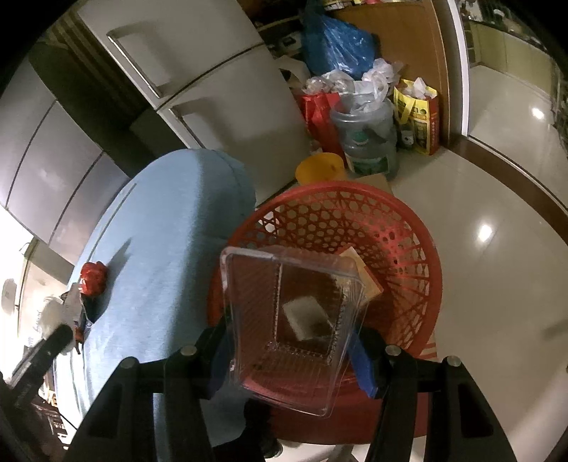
Q: Work out which of pixel <423, 254> and pixel <299, 199> is closer to the camera.
A: pixel <423, 254>
Q: How much depth separates pixel <384, 350> from pixel <156, 232> in centimetres?
A: 21.2
Q: how far is pixel <156, 232> from pixel <415, 128> in real life
Use centimetres.
A: 111.1
Q: What's the camera depth reading for pixel <415, 128> in centimetres?
A: 79.9
Q: What's nearer the camera in this picture, pixel <474, 252> or pixel <211, 137>?
A: pixel <474, 252>
